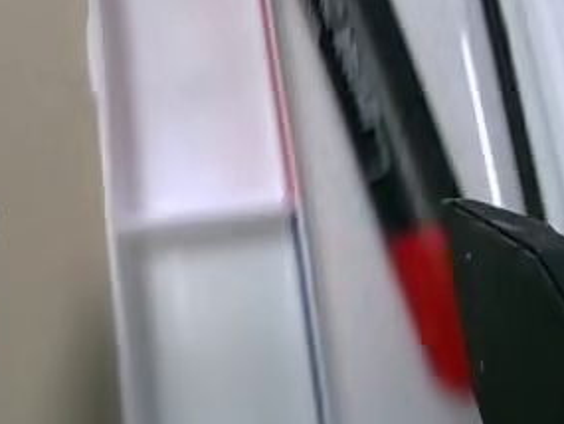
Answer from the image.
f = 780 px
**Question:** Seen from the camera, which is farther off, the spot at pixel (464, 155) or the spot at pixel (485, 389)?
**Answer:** The spot at pixel (464, 155)

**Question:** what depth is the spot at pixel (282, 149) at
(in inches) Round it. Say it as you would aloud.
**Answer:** Six inches

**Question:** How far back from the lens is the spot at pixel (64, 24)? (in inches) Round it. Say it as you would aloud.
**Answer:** Seven inches

